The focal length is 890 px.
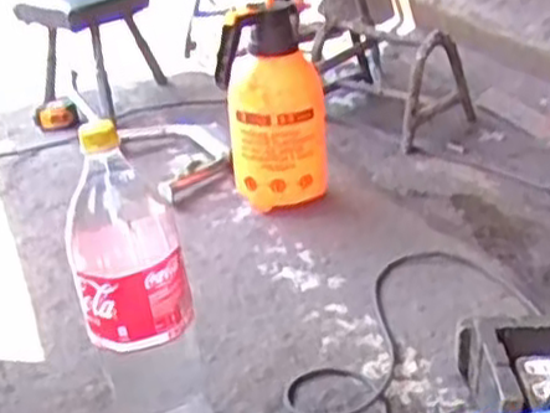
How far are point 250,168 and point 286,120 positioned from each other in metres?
0.087

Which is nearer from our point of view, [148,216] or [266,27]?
[148,216]

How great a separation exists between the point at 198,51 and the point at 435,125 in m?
0.773

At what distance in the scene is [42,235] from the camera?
4.449ft

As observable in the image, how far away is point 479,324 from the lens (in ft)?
2.822

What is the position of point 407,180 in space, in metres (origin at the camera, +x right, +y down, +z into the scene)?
(0.225, -0.044, 1.510)

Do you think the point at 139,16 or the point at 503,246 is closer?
the point at 503,246

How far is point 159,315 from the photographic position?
761 mm

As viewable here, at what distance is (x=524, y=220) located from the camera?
53.14 inches

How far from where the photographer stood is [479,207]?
139.1 cm

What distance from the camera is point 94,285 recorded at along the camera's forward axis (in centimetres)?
74.2

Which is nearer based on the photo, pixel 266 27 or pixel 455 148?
pixel 266 27

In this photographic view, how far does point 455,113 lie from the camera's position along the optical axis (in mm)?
1708

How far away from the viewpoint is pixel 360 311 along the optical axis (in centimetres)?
105.2

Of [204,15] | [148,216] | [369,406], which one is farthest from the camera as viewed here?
[204,15]

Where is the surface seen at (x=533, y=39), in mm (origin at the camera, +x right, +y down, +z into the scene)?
(519, -336, 1788)

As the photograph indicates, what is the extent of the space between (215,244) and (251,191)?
10.1 centimetres

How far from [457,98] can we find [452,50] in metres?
0.093

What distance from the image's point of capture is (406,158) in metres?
1.600

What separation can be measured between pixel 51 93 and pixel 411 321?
118.3 centimetres

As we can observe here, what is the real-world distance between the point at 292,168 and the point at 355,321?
1.017 ft

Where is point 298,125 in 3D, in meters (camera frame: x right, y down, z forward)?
(0.034, -0.114, 1.265)

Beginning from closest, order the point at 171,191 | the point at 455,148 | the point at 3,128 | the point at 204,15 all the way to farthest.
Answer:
the point at 171,191
the point at 455,148
the point at 3,128
the point at 204,15
